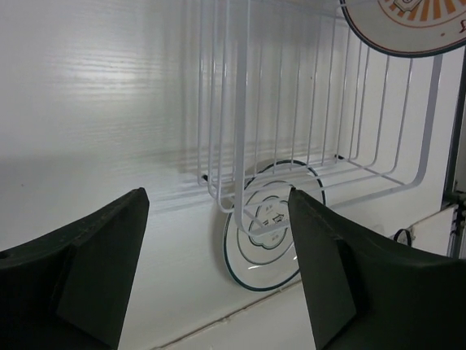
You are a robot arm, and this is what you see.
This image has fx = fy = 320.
Prompt: Swinging the camera right or left: which one points it more at the plate @ column 409, row 7?
Response: right

Prompt: The plate @ column 409, row 7 would fall on which page of a book spread, left or right, if the image is printed as-is?
Response: right

